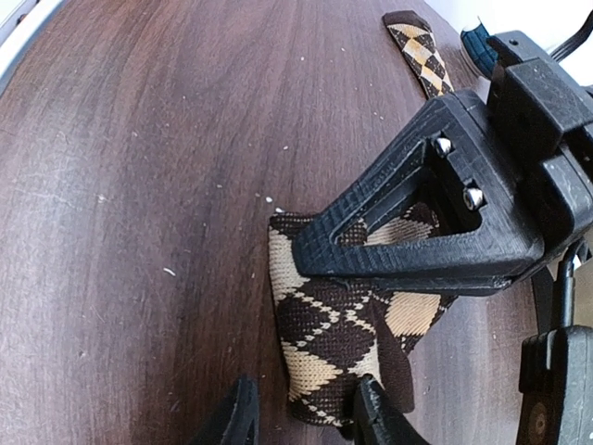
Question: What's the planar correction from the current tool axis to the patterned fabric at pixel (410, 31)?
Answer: right by 10.5 centimetres / up by 15.3 centimetres

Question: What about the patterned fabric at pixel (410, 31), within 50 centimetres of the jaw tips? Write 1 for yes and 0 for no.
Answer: 1

